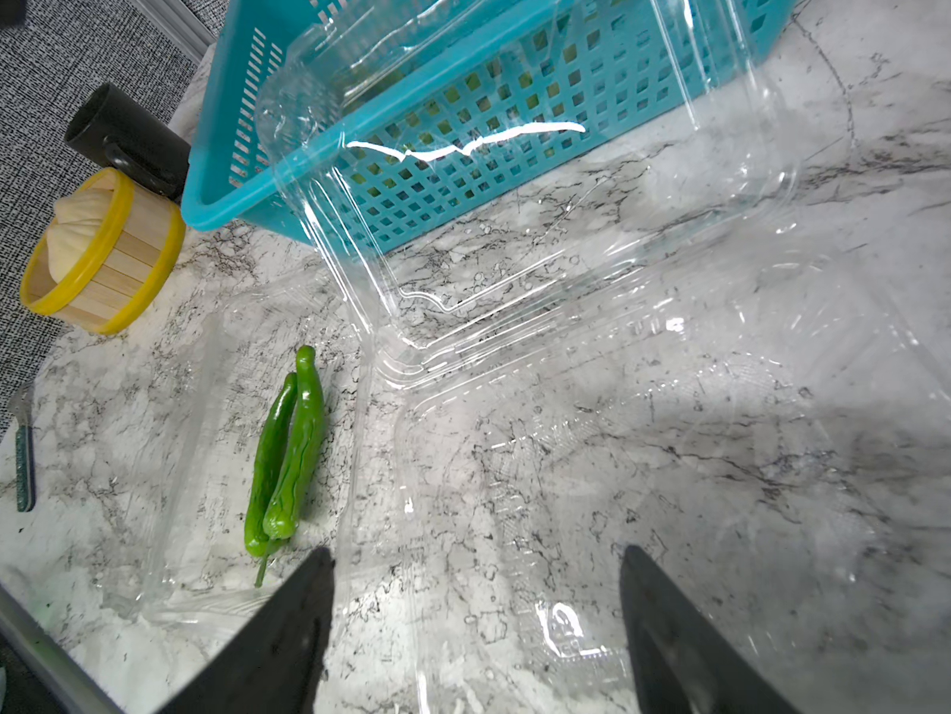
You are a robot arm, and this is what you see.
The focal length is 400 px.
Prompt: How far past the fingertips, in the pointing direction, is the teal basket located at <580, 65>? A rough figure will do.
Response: 17 centimeters.

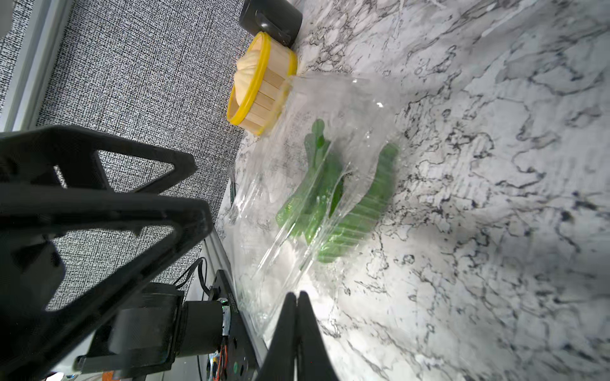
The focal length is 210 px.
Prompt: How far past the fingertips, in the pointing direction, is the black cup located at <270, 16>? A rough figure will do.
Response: 40 centimeters.

